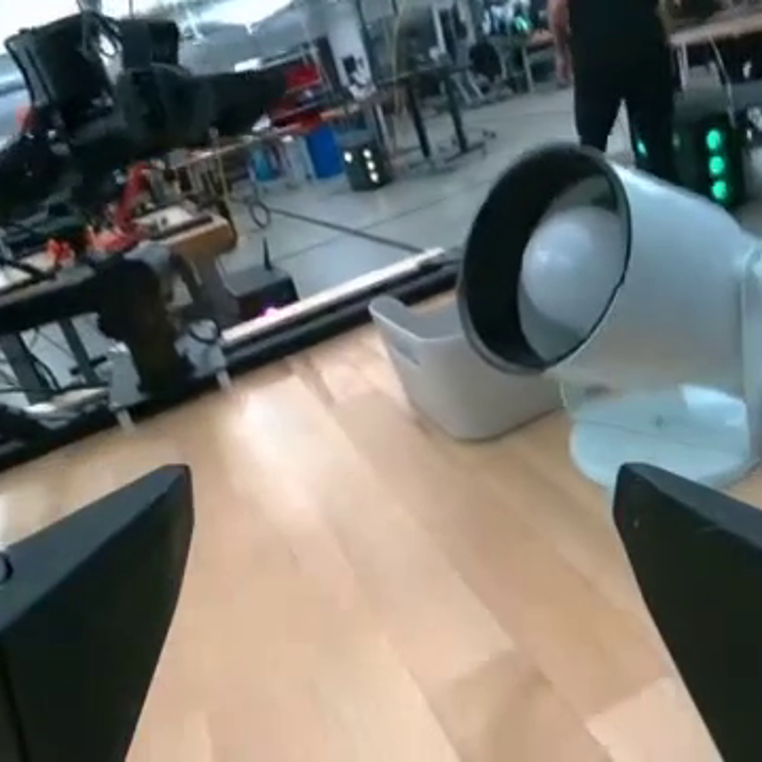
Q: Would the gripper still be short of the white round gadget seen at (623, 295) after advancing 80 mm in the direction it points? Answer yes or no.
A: yes
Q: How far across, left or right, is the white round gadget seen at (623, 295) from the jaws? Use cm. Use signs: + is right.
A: 10
